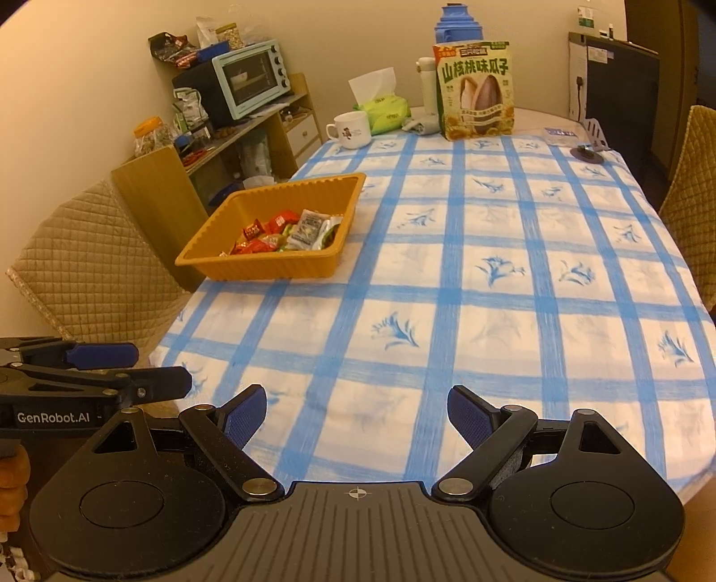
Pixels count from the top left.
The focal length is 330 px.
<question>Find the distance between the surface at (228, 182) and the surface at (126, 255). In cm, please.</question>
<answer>approximately 76.4 centimeters</answer>
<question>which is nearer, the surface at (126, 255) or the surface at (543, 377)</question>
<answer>the surface at (543, 377)</answer>
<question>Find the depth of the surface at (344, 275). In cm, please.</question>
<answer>approximately 45.9 centimeters</answer>
